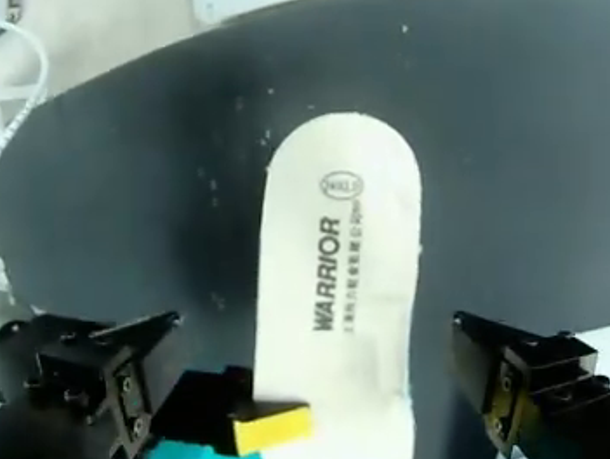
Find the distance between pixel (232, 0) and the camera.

33.6 inches.

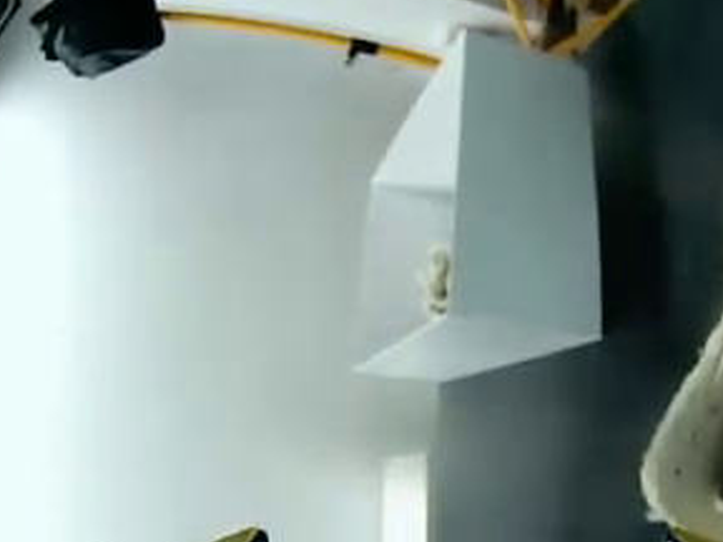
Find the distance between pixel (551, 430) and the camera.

18.2 inches.

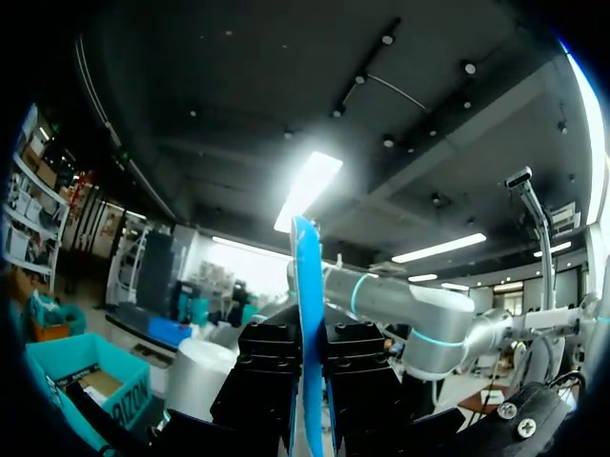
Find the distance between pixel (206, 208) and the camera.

172.7 inches.

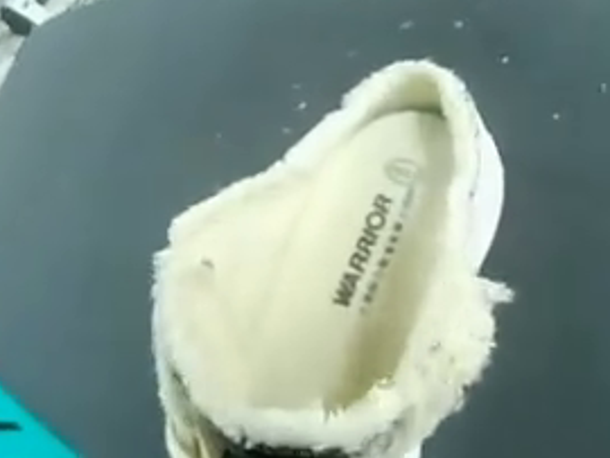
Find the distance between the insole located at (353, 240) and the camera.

8.0 inches.

